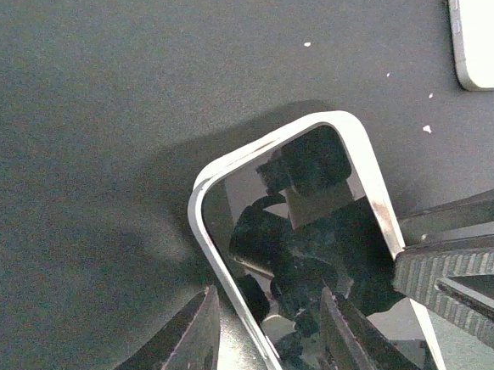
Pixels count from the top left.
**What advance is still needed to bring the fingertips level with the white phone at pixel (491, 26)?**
5.5 in

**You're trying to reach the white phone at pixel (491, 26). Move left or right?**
right

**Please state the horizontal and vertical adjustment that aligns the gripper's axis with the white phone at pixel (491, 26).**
4.9 in right; 3.0 in up

